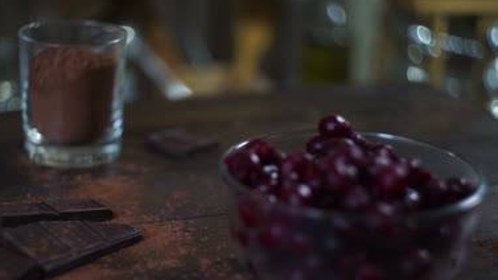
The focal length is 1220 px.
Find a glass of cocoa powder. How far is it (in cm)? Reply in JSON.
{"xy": [71, 91], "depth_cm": 83.7}
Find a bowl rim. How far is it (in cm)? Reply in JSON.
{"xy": [333, 211], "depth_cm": 61.9}
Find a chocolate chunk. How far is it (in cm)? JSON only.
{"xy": [65, 242], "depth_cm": 69.4}
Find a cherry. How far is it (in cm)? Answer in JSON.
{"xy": [338, 176], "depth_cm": 62.0}
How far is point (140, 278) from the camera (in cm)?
67.3
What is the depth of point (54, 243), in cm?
69.0
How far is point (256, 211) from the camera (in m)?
0.624
